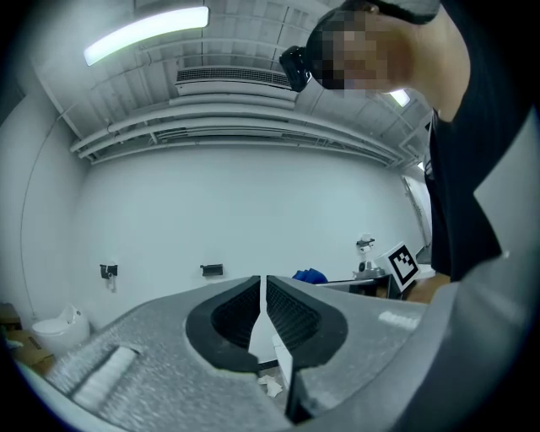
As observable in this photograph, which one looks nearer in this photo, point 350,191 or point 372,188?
point 350,191

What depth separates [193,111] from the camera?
0.970 m

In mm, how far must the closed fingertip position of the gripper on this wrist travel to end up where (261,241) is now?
1080

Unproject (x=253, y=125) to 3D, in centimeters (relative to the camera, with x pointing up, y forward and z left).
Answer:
(101.0, 127.6, 14.7)

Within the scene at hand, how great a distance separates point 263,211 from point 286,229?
29.6 centimetres

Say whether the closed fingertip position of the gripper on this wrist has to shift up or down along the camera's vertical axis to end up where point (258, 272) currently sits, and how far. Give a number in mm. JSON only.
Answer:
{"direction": "down", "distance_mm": 471}

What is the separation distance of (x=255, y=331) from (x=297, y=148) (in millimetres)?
2223

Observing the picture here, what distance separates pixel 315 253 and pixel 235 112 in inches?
66.10

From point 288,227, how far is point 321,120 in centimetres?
136.2

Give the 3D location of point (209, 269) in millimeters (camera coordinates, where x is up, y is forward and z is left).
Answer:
(-463, 958, 471)

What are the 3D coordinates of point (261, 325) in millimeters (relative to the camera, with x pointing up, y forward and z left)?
(-976, 904, 46)

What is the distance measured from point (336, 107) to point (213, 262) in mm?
2481

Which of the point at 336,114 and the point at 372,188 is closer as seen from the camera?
the point at 336,114

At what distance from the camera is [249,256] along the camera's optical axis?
3.623 ft

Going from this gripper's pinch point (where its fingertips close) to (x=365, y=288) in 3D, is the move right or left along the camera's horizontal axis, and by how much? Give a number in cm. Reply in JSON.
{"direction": "right", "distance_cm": 14.2}

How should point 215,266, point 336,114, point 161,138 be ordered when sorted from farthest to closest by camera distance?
point 336,114 > point 161,138 > point 215,266

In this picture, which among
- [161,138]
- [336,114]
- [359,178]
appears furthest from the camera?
[359,178]

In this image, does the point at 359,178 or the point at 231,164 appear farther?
the point at 359,178

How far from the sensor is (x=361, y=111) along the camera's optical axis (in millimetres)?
1387

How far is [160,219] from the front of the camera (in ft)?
3.393

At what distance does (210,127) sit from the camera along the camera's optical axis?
128.4 cm

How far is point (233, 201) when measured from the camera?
49.29 inches

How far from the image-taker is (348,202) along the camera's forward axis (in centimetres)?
157.0

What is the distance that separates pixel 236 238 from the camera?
113.6 centimetres

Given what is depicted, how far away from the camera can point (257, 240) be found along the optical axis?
116.8cm

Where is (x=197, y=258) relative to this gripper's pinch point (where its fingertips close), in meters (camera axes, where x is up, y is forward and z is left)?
(-0.339, 0.895, 0.608)

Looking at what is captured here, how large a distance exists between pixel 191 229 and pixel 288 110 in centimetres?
161.6
